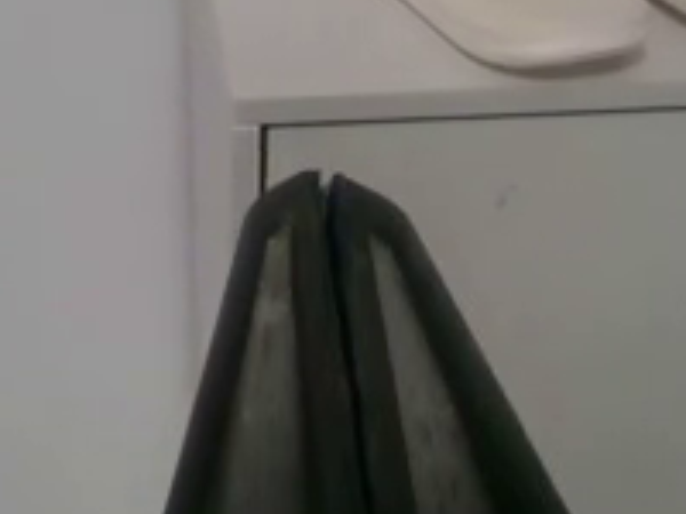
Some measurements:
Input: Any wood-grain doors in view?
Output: no
Input: Where in the image can you see the doors?
Output: [615, 347]
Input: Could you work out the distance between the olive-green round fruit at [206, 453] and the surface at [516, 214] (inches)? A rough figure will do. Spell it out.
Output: no olive-green round fruit in this image
